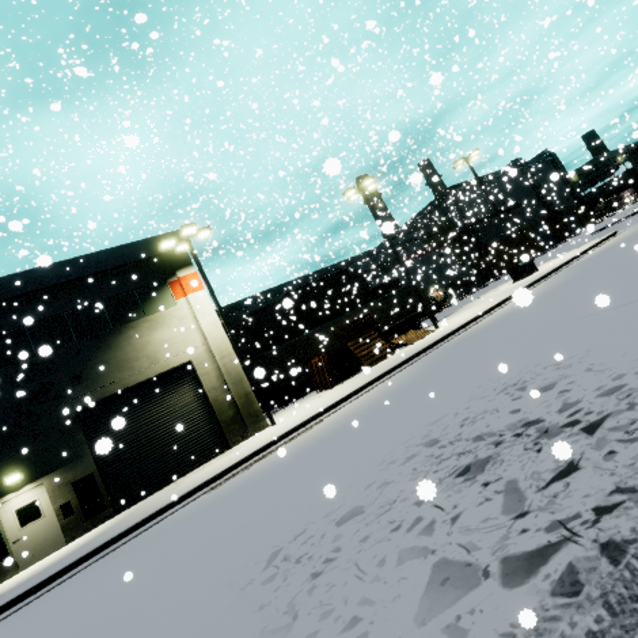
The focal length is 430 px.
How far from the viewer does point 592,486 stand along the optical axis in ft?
12.0

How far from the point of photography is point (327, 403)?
17.4 metres

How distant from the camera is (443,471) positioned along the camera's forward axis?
18.6 ft

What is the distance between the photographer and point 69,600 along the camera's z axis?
32.1 feet

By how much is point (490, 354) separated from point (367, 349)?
43.2 feet

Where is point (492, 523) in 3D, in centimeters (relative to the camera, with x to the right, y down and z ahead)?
(154, 178, 398)

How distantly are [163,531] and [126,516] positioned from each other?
5.33 meters

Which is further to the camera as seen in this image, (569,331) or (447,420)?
(569,331)

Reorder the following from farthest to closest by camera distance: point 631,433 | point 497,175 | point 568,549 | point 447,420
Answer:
point 497,175 > point 447,420 > point 631,433 > point 568,549

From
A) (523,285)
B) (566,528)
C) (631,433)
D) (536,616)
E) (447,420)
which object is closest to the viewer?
(536,616)

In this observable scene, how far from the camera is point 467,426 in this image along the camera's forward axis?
269 inches

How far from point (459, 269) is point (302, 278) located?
24.6 metres

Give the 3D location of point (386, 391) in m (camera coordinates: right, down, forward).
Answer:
(2.26, 2.32, 14.60)

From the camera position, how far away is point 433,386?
11302 millimetres

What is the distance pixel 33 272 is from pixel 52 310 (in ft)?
6.09

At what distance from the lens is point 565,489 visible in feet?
12.6

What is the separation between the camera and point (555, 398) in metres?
5.96

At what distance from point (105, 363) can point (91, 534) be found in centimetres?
673

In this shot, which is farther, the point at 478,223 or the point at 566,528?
the point at 478,223

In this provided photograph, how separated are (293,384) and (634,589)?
26.8 meters

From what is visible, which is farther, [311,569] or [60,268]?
[60,268]

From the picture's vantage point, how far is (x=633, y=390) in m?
4.93

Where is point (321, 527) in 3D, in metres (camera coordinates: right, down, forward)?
(0.05, 2.72, 6.11)
